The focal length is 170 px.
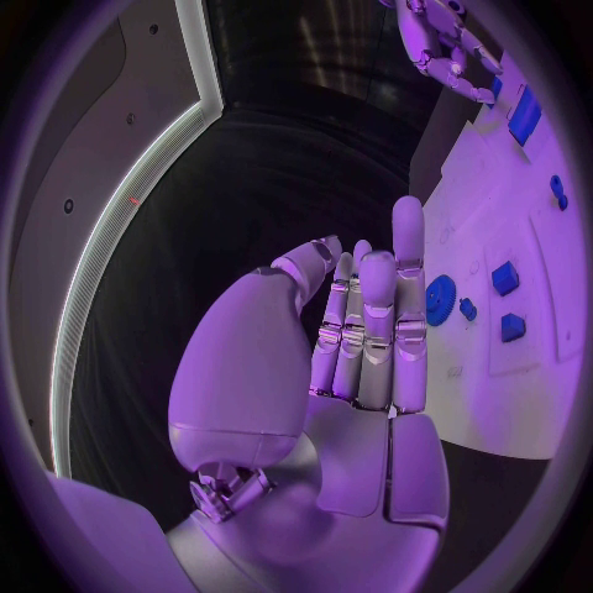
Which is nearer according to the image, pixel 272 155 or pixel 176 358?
pixel 176 358

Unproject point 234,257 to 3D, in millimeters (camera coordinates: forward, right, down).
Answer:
(646, -262, -124)

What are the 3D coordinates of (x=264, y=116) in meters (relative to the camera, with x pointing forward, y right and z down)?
(1.004, -0.260, -1.117)

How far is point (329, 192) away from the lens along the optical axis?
73.2 cm

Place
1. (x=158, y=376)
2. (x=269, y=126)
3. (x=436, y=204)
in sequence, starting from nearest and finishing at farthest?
(x=436, y=204) < (x=158, y=376) < (x=269, y=126)

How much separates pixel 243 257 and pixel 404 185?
0.930 metres

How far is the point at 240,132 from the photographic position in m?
0.946

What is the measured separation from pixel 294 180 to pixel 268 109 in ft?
2.705

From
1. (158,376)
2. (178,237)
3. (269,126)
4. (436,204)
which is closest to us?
(436,204)

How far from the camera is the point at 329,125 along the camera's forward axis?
953mm

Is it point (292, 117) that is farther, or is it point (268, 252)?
point (292, 117)

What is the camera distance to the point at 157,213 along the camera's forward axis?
0.778m

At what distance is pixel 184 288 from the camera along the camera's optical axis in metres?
0.621

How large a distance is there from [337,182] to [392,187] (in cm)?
31.9

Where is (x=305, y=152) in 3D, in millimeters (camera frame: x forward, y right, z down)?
(831, 43, -661)

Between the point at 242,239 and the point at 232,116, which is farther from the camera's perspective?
the point at 232,116

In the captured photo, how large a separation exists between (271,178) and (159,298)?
0.715 metres

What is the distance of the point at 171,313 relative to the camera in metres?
0.594

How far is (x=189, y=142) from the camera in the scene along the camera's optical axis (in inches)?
38.92

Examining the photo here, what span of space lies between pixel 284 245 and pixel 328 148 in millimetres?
620

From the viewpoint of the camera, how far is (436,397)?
13.7cm

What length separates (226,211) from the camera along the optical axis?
0.719 metres

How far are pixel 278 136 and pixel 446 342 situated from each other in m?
1.189
